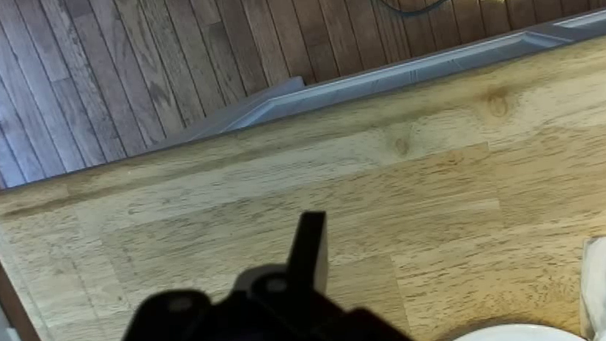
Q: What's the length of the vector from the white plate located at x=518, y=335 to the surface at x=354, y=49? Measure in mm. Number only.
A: 1067
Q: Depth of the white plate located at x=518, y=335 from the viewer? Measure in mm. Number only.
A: 379
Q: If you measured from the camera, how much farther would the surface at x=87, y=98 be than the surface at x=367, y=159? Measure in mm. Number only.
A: 1190
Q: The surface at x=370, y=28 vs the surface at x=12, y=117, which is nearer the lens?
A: surface at x=370, y=28
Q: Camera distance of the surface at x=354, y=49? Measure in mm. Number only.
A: 1356
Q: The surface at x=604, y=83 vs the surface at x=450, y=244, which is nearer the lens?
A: surface at x=604, y=83
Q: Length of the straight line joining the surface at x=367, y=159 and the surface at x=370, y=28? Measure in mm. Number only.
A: 1031
